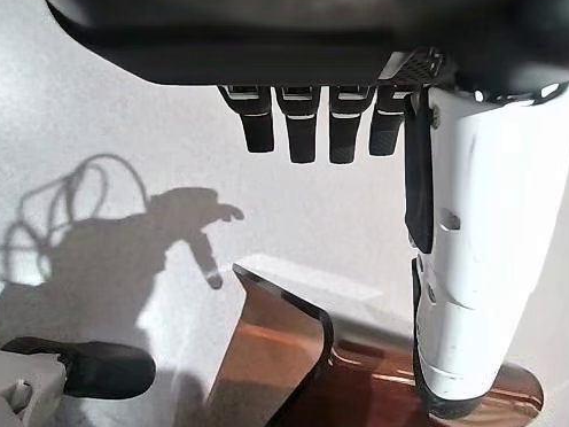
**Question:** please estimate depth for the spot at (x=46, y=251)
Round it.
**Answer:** About 53 centimetres

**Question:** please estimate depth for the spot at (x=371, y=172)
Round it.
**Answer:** About 76 centimetres

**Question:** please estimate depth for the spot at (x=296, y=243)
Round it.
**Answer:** About 68 centimetres

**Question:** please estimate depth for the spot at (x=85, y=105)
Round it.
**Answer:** About 57 centimetres

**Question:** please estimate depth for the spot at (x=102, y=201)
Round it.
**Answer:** About 57 centimetres

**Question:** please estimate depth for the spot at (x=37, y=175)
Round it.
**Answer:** About 54 centimetres

